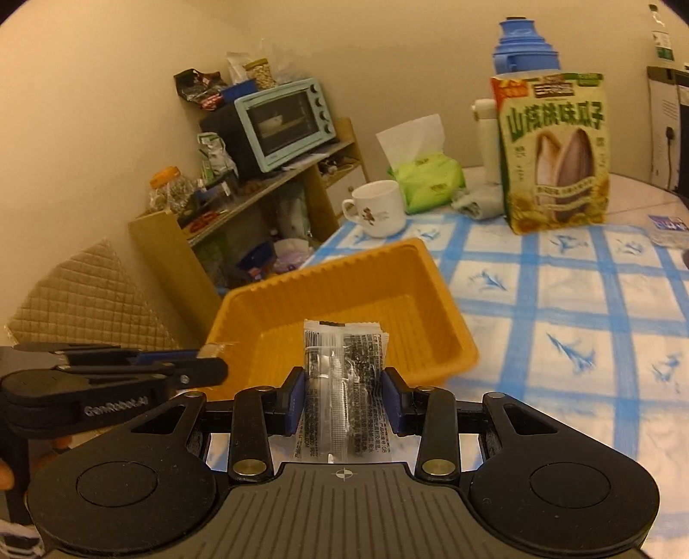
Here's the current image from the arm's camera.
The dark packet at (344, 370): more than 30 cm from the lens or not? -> No
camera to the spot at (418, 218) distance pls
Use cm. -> 58.5 cm
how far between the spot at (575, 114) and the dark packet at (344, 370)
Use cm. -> 46.4 cm
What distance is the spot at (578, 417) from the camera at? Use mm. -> 211 mm
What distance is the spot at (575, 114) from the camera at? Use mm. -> 307 mm
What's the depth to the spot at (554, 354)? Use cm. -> 27.1 cm
